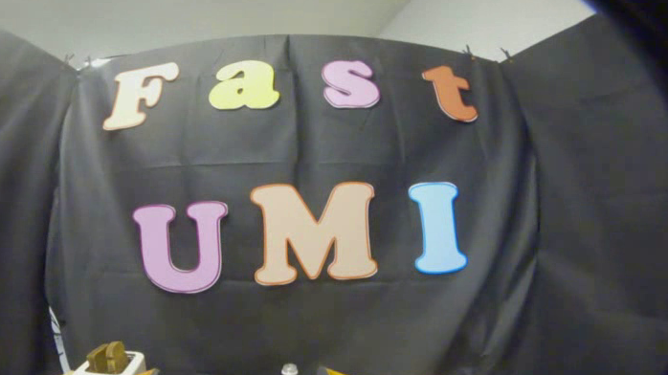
### How far is the surface at (132, 88) located from the surface at (229, 124)?
469 mm

### From this vantage point, how far off is the surface at (54, 84)?
854 mm

### What's the range from the camera to the surface at (51, 282)?
706 mm

### I'd like to know the distance between the surface at (298, 316) and the surface at (408, 279).
337 mm

